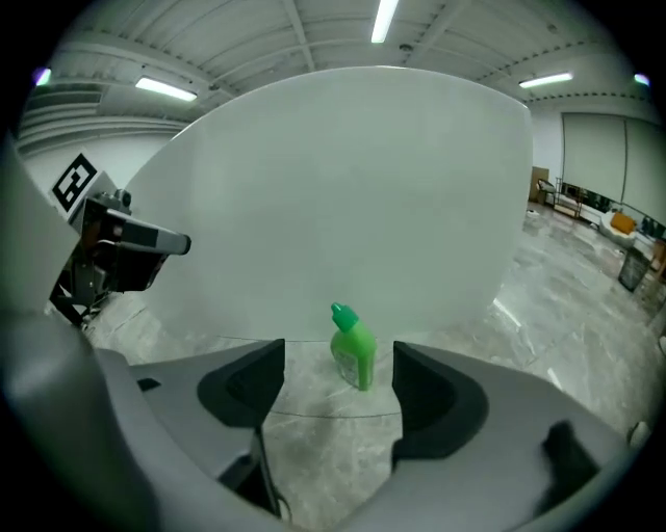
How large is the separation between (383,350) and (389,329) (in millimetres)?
60

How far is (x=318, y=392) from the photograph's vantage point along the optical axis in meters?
0.32

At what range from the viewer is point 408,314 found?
380 millimetres

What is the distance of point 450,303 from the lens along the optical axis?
357 mm

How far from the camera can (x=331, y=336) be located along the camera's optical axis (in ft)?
1.42

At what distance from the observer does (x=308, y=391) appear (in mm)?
319

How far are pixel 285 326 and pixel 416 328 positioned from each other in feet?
1.24

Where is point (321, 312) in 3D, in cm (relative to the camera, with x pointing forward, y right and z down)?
(39.7, -3.9, 12.1)

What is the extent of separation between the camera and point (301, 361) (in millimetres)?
393

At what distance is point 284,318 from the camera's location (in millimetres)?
418

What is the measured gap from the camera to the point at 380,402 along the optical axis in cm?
27.4

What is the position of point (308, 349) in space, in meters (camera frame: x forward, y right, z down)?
(0.419, -0.080, 0.243)

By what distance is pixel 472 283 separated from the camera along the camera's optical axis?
32.8 cm

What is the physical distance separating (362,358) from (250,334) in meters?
0.42

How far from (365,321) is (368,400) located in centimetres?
19.1

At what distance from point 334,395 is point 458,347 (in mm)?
349

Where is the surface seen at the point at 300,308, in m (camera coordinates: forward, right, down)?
(0.398, -0.094, 0.111)

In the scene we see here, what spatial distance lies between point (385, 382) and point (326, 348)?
183 millimetres
